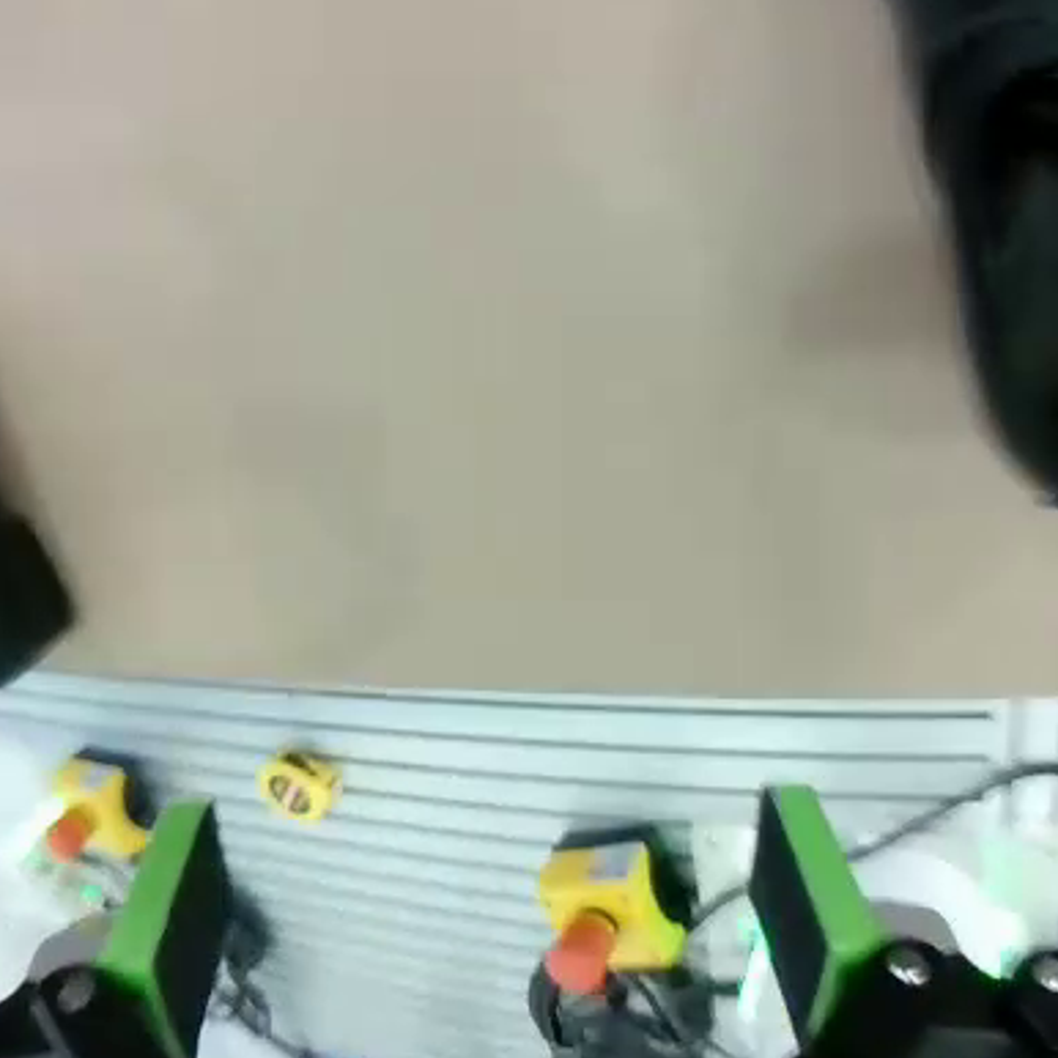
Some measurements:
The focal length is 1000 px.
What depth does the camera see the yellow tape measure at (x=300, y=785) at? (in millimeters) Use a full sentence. The distance between the lens and the yellow tape measure at (x=300, y=785) is 722 mm.
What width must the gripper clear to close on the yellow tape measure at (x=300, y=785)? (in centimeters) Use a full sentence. For the yellow tape measure at (x=300, y=785), the width is 5.6 cm.
